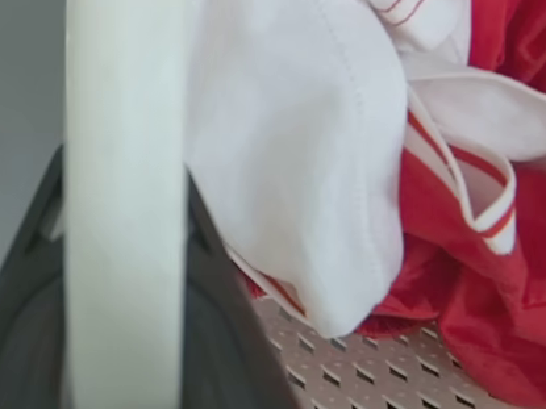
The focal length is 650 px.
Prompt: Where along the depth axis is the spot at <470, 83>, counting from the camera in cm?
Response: 17.0 centimeters.

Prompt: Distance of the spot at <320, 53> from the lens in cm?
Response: 15.1 centimeters.

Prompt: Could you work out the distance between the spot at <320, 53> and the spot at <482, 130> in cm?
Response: 4.9 centimeters.

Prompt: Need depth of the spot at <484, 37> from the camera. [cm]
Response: 20.7 centimeters.

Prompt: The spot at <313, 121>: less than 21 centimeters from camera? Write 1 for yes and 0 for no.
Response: 1

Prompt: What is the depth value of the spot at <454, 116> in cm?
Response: 17.4 centimeters.

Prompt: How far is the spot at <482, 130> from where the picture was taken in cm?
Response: 17.6 centimeters.

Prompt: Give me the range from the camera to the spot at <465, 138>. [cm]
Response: 17.6 centimeters.

